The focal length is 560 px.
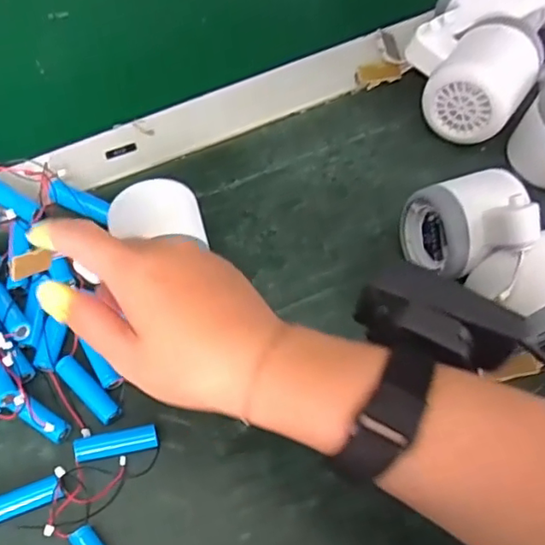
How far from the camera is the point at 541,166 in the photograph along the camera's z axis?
17.35 inches

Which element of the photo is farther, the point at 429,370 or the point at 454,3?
the point at 454,3

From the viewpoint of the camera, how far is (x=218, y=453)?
32.9 centimetres

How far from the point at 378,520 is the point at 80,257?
22.2 centimetres

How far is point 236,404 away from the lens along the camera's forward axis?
0.811 feet

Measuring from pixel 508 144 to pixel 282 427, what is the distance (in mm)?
301

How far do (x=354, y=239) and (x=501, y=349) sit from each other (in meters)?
0.166

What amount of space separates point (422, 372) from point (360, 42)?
1.038ft

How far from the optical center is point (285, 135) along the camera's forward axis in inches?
17.96

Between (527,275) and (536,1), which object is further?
(536,1)

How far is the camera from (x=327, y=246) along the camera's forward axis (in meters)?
0.412

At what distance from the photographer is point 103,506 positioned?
0.998 feet

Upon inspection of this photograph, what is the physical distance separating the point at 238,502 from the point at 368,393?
0.130m

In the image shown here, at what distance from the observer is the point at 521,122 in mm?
447

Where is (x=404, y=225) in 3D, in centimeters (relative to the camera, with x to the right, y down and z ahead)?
(8.3, -2.4, 40.7)

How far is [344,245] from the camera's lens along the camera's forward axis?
1.354 feet

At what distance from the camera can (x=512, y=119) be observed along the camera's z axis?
0.451 metres

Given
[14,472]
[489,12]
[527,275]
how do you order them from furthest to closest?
[489,12] > [527,275] > [14,472]

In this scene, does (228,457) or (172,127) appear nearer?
(228,457)

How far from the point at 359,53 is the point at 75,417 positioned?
34.1cm

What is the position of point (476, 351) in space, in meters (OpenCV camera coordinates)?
(0.090, 0.039, 0.270)

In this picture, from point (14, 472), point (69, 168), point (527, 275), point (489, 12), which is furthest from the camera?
point (489, 12)

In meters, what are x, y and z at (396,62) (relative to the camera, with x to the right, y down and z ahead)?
(0.085, -0.143, 0.484)
